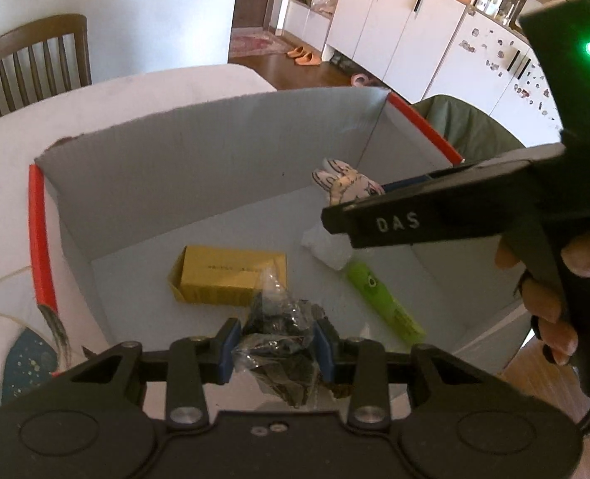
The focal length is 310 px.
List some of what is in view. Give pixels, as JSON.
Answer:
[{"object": "pale worktop", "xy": [2, 177]}]

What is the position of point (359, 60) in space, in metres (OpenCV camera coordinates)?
(0.478, -1.300, 1.967)

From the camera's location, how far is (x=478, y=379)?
6.9cm

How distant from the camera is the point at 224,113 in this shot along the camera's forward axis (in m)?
0.187

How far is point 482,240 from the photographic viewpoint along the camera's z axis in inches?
8.47

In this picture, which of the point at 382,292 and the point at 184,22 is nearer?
the point at 382,292

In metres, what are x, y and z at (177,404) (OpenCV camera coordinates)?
(-0.026, 0.037, 0.060)

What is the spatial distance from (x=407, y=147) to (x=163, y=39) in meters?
1.070

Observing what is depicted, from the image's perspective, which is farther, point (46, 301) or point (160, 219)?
point (160, 219)

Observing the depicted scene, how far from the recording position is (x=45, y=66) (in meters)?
0.610

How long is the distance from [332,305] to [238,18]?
296.9cm

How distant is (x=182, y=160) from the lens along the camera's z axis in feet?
0.641

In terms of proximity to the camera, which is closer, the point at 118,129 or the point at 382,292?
the point at 118,129

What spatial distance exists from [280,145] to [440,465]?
0.757 ft

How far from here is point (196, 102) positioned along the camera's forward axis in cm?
35.4

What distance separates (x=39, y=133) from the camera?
10.71 inches

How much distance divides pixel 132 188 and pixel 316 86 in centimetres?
211.4

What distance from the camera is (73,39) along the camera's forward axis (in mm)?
596
